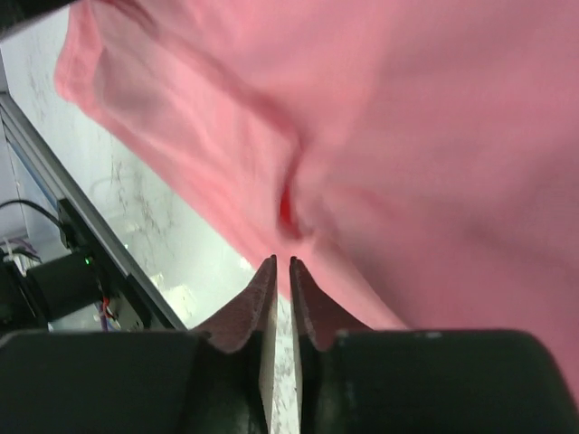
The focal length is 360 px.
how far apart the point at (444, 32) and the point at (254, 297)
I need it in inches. roughly 3.6 inches
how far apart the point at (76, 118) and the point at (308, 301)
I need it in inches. roughly 12.8 inches
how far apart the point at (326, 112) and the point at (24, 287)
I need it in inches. roughly 14.2 inches
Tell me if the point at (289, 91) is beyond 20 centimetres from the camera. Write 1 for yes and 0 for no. 0
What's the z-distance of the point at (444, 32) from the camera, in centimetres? roughly 9.7 centimetres
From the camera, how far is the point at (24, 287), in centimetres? roughly 34.4 centimetres
